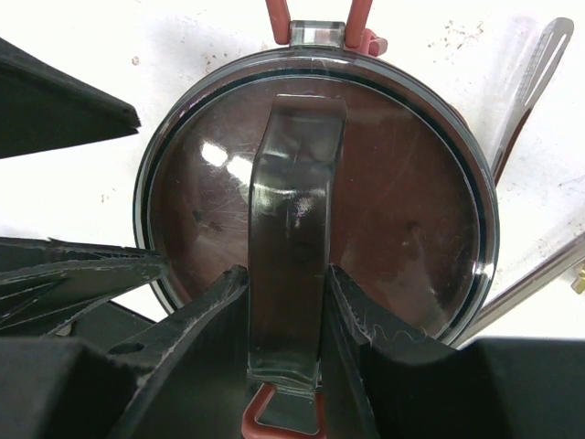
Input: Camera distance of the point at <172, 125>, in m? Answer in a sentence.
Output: In this image, the depth of the point at <172, 125> is roughly 0.142 m.
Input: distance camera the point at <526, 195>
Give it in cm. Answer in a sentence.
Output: The point at <526, 195> lies at roughly 30.8 cm from the camera.
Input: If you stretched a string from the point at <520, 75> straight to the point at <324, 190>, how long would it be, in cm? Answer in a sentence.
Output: Measured in 3D, the distance from the point at <520, 75> to the point at <324, 190> is 24.8 cm.
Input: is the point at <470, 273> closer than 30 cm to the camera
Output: Yes.
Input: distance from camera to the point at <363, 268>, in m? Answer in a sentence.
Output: Looking through the camera, the point at <363, 268> is about 0.154 m away.
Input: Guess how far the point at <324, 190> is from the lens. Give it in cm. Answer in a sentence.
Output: In camera coordinates, the point at <324, 190> has a depth of 10.9 cm.
